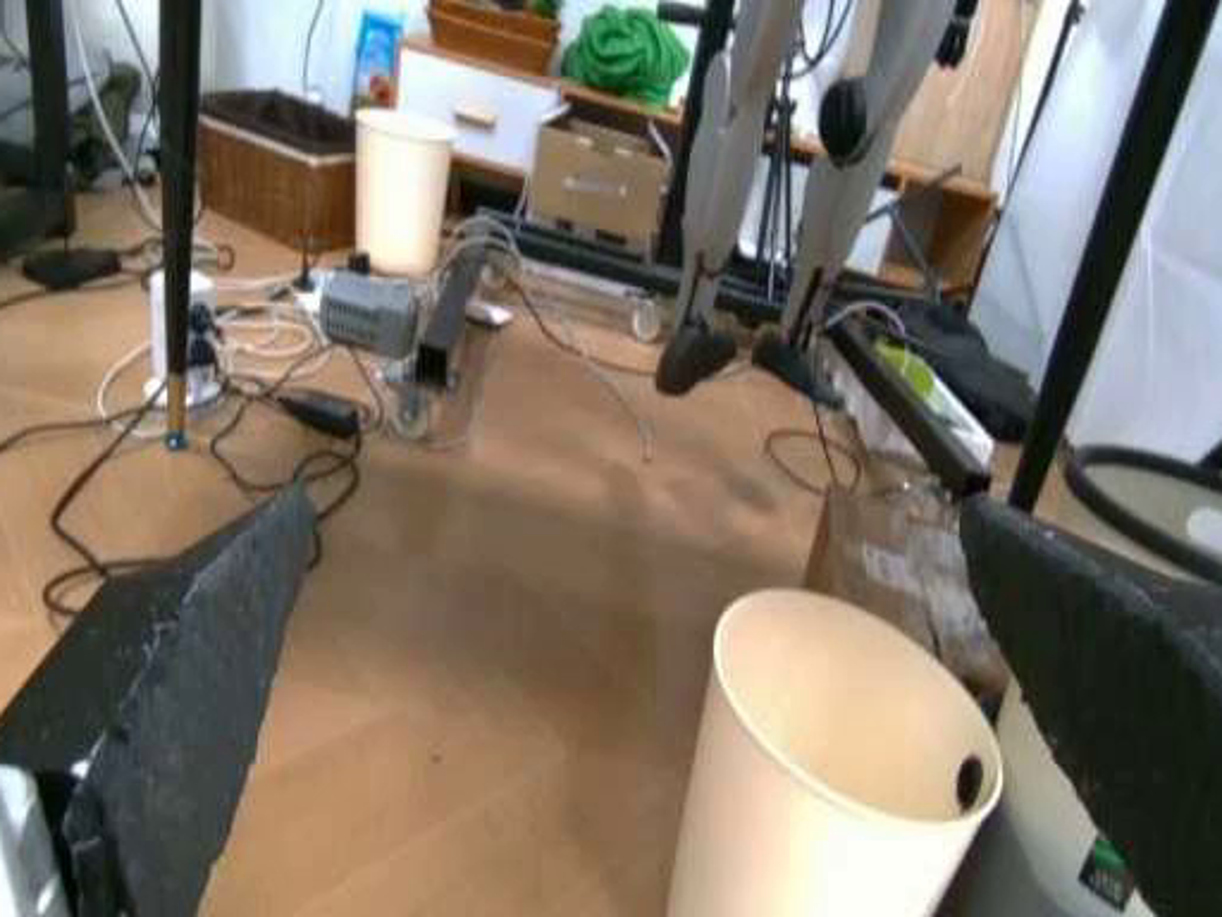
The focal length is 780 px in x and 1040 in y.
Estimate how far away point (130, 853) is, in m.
0.075
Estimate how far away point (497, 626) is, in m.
1.015
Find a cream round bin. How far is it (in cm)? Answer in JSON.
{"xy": [838, 820], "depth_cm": 51.5}
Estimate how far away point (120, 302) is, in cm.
150.7
